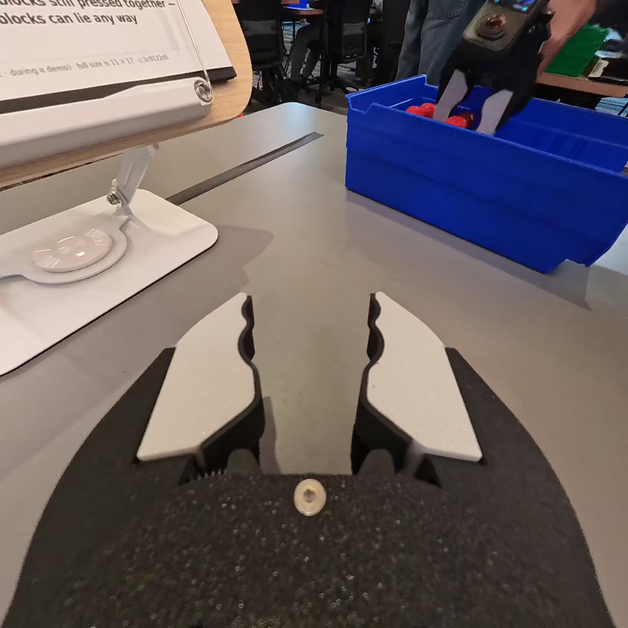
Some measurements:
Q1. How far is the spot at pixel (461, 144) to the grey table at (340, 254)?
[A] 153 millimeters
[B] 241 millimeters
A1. A

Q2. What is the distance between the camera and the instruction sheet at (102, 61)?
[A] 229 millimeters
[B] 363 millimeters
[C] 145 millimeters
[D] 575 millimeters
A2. C

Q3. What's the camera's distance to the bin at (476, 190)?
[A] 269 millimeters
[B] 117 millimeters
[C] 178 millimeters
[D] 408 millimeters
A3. A

